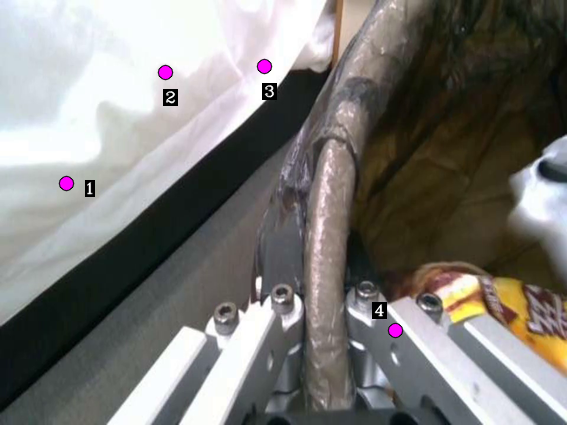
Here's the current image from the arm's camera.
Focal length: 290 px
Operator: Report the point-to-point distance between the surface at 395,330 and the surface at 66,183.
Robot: 0.260 m
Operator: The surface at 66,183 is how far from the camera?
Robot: 0.231 m
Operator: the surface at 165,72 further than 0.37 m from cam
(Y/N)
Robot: N
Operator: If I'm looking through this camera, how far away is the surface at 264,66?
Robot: 0.338 m
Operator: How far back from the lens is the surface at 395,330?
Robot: 0.083 m
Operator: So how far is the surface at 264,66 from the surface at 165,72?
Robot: 0.121 m
